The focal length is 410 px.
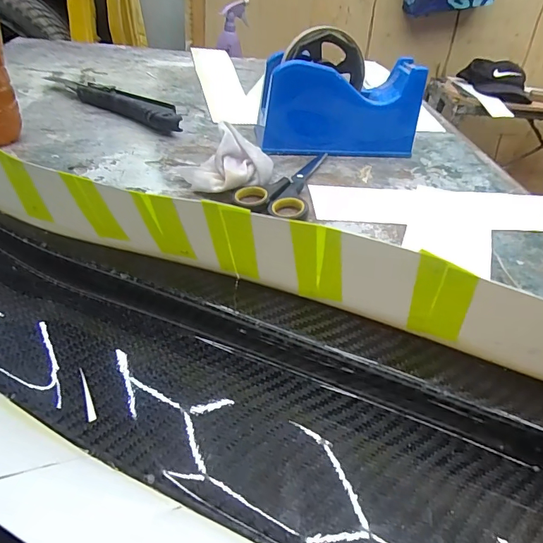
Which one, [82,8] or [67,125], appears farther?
[82,8]

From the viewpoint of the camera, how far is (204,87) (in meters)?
0.553

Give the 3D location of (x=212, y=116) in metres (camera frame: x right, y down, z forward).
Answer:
(-0.068, -0.177, 0.472)

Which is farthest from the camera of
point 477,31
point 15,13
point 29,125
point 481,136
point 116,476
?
point 481,136

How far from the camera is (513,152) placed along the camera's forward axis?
162.8 cm

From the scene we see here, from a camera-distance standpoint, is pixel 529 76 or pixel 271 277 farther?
pixel 529 76

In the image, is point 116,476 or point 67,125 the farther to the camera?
point 67,125

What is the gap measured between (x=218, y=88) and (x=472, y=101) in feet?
3.055

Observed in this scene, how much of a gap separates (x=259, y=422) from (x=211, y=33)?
1.429 metres

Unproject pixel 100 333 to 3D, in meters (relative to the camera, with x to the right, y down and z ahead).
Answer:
(-0.076, 0.027, 0.182)

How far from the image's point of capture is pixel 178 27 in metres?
1.461

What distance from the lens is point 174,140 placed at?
411 mm

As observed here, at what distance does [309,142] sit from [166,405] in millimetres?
325

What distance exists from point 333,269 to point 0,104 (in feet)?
1.170

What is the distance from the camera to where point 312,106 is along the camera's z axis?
0.397 metres

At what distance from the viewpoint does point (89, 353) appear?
0.175 meters

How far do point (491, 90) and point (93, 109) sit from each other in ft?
3.937

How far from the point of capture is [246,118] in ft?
1.594

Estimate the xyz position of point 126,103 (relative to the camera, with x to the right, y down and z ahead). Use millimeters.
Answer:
(-152, -177, 433)

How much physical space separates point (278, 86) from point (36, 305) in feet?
0.938

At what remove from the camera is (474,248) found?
0.307 metres

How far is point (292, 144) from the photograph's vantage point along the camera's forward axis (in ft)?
1.346

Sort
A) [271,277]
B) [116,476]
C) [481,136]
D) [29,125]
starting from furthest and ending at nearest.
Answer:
[481,136] > [29,125] > [271,277] > [116,476]
